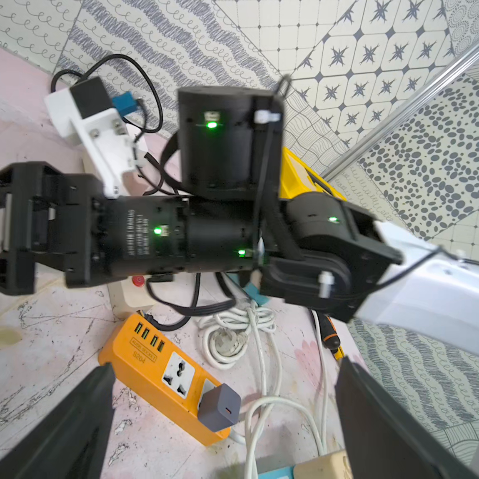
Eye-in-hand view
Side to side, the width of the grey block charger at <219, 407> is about 4.8 centimetres.
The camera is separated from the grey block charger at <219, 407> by 27.7 centimetres.
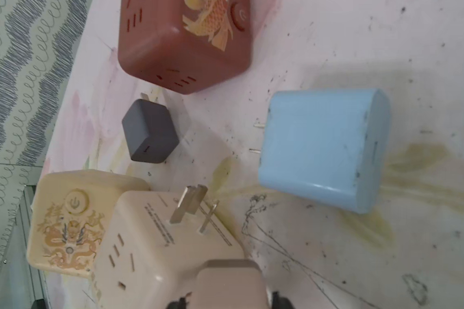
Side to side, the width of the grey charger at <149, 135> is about 3.6 centimetres.
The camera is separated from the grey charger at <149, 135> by 18.7 centimetres.
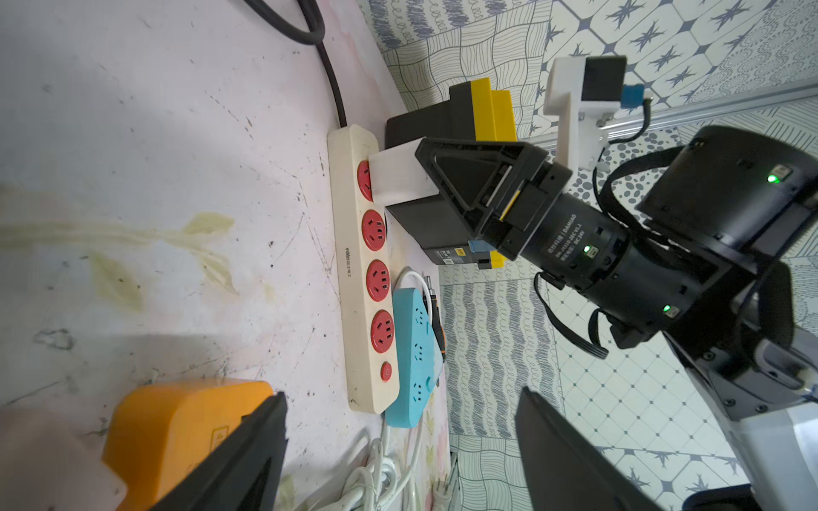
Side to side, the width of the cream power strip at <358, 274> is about 5.2 centimetres.
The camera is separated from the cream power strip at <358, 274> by 25.7 centimetres.
